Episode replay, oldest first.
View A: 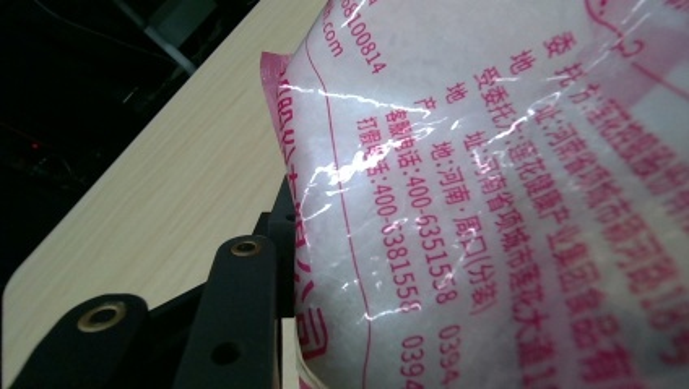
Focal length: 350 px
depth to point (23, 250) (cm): 111
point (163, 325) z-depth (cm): 6
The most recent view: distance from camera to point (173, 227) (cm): 30
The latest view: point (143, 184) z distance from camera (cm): 35
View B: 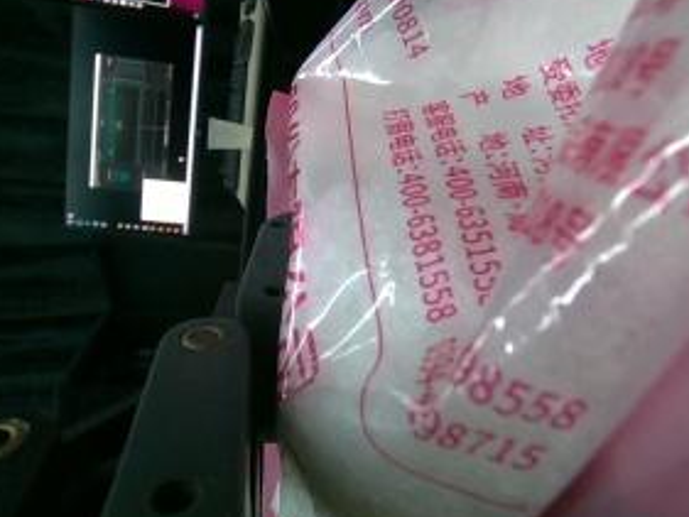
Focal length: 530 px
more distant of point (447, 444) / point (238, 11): point (238, 11)
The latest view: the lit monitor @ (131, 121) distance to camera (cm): 190
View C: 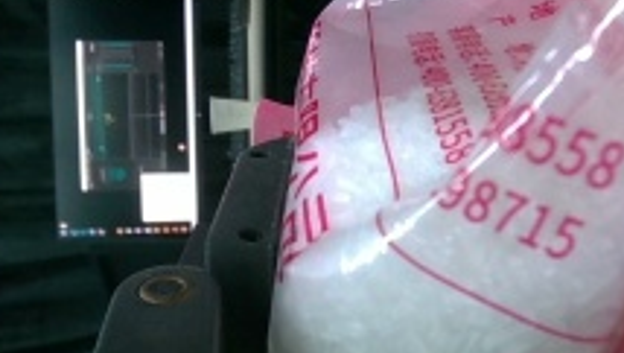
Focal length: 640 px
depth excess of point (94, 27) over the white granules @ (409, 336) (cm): 195
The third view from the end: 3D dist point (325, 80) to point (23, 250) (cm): 145
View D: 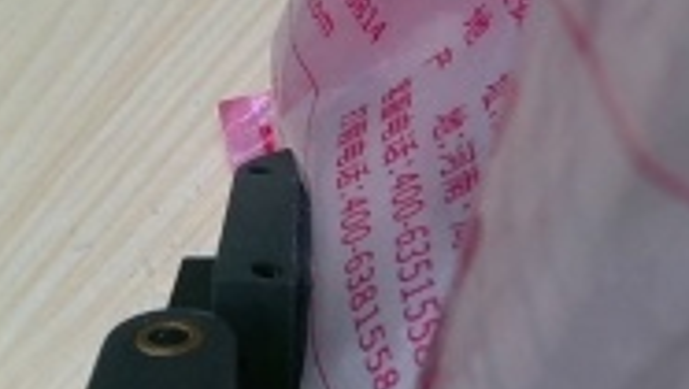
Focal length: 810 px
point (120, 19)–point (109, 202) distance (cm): 6
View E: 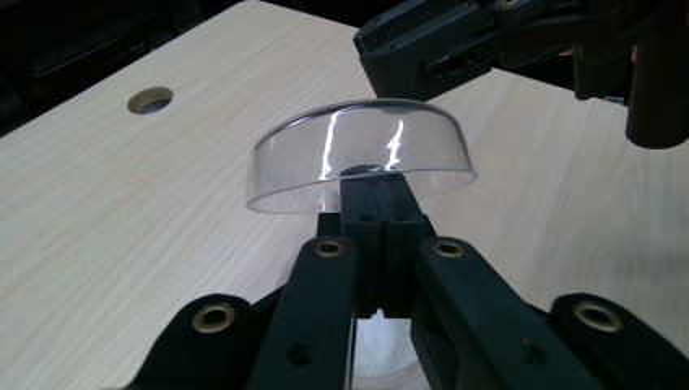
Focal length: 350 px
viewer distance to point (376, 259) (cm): 8
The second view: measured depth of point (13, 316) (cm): 221
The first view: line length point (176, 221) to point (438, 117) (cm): 28
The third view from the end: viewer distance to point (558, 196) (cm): 6
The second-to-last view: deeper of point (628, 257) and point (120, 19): point (120, 19)
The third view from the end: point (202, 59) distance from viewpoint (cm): 205
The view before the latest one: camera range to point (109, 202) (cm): 20
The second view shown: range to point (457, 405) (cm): 7
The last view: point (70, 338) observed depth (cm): 23
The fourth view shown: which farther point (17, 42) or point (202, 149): point (17, 42)
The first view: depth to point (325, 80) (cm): 10
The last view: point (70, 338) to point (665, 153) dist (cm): 50
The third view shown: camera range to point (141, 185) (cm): 205
